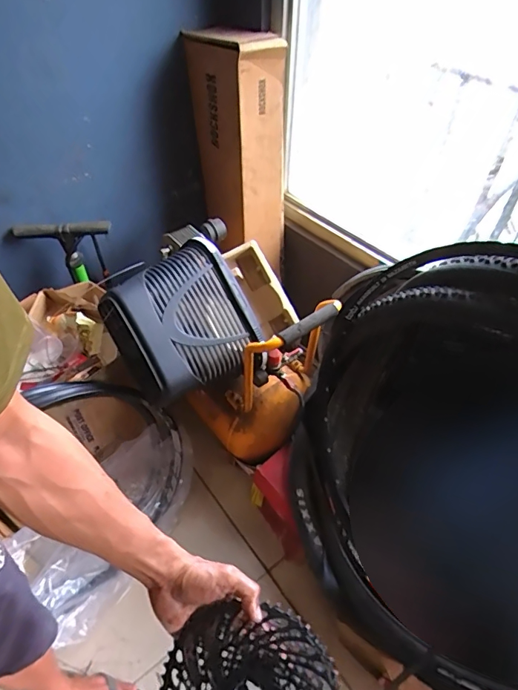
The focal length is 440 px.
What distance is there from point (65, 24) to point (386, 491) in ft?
4.003

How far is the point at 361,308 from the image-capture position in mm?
857

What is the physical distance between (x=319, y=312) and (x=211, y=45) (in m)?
0.644

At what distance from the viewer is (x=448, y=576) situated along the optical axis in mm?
923

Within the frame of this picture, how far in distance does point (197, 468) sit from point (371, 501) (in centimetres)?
53.5

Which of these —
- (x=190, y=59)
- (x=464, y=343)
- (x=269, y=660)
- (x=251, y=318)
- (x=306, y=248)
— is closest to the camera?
(x=269, y=660)

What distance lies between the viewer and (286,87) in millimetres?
1101

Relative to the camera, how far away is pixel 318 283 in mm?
1295

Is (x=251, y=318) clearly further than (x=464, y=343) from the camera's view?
Yes

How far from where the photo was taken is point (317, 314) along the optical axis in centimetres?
87.5

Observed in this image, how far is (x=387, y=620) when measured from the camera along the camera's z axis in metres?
0.764

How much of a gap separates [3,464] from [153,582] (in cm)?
21.3

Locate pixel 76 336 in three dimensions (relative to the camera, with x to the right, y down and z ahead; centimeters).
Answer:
(-42.2, -2.0, 101.8)

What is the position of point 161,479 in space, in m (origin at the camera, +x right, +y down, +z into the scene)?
(-0.256, 0.353, 1.158)

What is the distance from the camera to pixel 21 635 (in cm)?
60.6

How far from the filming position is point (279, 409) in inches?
45.01

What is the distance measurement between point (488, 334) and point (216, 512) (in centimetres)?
88.3

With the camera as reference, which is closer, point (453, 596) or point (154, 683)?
point (453, 596)

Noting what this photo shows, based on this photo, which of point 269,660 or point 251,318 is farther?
point 251,318

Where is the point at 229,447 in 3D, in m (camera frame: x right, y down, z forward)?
(-0.078, 0.271, 1.173)

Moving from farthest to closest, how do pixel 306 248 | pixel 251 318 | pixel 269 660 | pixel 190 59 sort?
1. pixel 306 248
2. pixel 190 59
3. pixel 251 318
4. pixel 269 660

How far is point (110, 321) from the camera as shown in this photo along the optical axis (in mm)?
947

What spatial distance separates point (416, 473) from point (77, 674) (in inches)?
34.78
